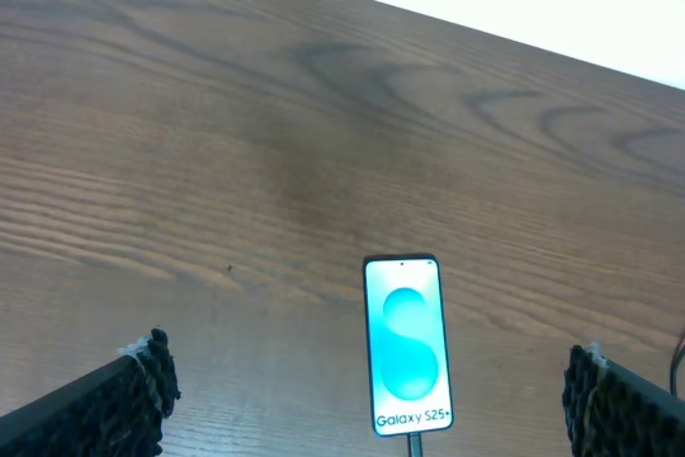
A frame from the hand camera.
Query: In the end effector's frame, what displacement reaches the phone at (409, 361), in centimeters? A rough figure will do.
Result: Go 3 cm to the right, 21 cm down and 22 cm forward.
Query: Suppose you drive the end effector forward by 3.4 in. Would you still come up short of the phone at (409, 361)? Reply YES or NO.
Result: YES
